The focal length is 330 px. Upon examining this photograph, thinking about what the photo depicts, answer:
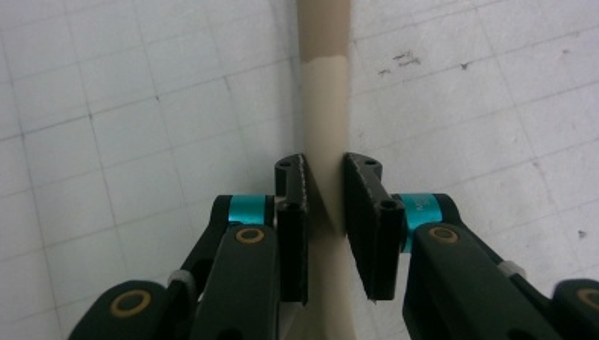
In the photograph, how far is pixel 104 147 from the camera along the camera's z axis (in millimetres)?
111

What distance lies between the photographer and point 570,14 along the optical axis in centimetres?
12.4

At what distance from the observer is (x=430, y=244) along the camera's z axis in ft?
0.207

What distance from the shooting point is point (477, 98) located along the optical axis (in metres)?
0.118

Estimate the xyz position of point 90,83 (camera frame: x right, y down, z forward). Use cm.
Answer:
(-7.3, -3.0, 11.3)

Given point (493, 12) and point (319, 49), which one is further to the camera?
point (493, 12)

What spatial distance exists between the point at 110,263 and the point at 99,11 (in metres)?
0.089

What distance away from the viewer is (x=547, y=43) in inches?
4.81

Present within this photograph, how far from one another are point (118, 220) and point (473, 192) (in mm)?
119

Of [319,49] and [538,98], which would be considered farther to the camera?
[538,98]

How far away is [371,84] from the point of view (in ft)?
0.385

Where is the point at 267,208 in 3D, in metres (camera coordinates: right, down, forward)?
(-0.007, 0.009, 0.077)

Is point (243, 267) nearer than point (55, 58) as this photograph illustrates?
Yes

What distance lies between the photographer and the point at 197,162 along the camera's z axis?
0.111 meters

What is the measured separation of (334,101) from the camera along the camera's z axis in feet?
0.321

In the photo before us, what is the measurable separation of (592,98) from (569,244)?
53 millimetres

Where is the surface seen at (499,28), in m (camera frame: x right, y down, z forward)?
(0.073, -0.052, 0.122)

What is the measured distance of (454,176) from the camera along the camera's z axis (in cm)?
11.4

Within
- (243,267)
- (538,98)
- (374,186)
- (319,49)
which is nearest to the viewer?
(243,267)

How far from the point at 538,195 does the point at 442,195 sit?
61mm

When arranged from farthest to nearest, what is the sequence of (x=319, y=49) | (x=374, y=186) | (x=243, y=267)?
(x=319, y=49), (x=374, y=186), (x=243, y=267)

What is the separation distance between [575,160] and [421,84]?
0.059 meters

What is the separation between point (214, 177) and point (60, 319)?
0.066 metres
